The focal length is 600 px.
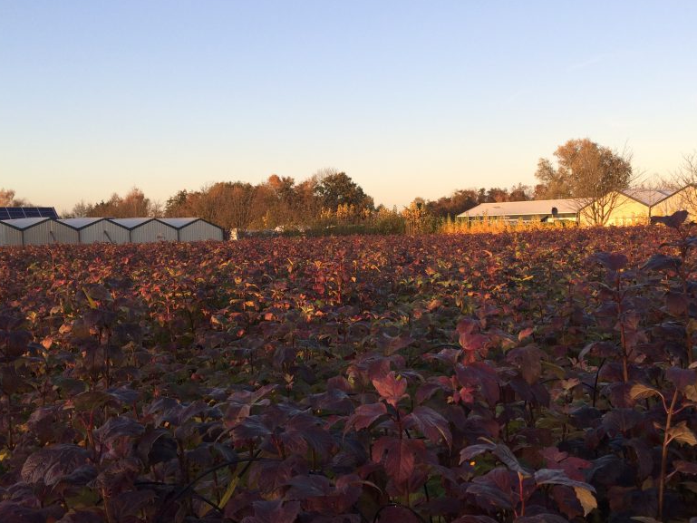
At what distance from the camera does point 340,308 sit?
632cm

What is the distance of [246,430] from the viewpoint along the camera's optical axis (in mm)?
1643

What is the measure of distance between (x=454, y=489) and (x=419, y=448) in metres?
0.33

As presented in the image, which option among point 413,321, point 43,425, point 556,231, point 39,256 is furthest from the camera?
point 556,231

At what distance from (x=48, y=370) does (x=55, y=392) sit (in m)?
0.54

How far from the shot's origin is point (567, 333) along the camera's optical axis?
4651mm

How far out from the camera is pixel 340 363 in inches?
175

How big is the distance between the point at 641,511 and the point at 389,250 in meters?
13.9

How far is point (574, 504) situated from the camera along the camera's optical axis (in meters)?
1.70

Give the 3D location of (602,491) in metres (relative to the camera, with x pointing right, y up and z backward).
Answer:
(0.97, -0.88, -2.24)

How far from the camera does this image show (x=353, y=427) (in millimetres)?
1978

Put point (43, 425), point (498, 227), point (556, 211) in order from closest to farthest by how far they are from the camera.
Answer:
point (43, 425)
point (498, 227)
point (556, 211)

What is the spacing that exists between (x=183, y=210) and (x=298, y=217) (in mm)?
27471

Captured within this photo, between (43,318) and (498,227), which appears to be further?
(498,227)

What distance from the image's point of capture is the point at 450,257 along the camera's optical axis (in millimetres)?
12191

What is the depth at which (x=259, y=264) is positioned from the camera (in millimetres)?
10938

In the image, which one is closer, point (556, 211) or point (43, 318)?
point (43, 318)

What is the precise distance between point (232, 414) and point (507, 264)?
26.6 ft

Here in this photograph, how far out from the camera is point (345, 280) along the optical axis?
8133 mm

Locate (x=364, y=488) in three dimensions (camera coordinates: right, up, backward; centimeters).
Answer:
(5, -73, -192)

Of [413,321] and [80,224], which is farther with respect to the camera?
[80,224]

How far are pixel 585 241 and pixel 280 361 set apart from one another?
15284mm

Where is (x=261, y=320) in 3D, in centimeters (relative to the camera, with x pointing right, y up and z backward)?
(-101, -69, -705)
